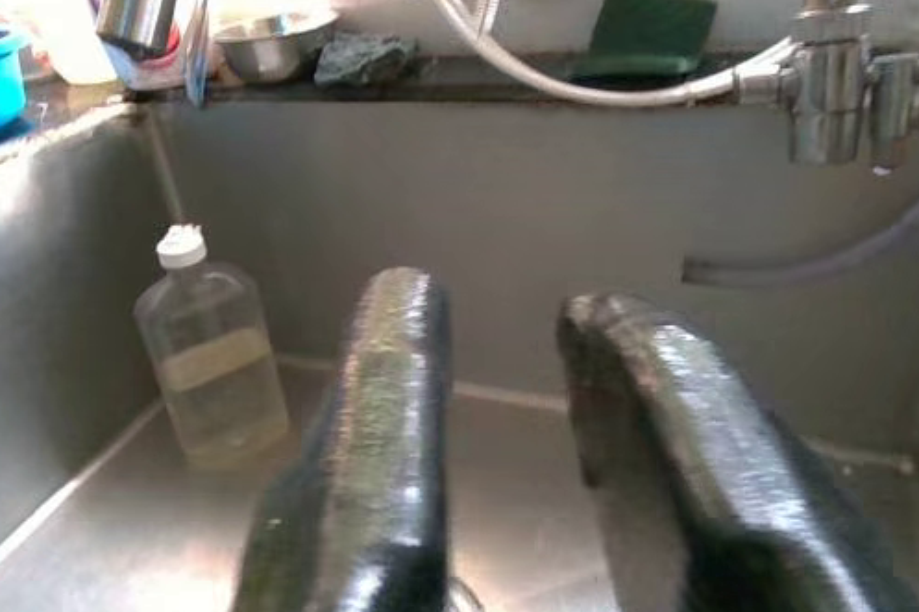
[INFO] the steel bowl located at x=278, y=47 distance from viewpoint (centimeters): 46.1
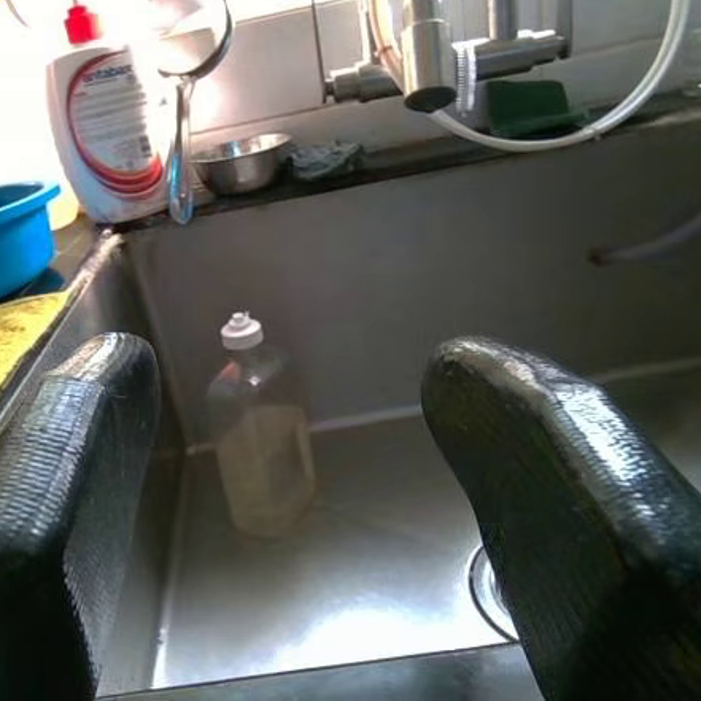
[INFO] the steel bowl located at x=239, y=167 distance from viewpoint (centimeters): 48.6
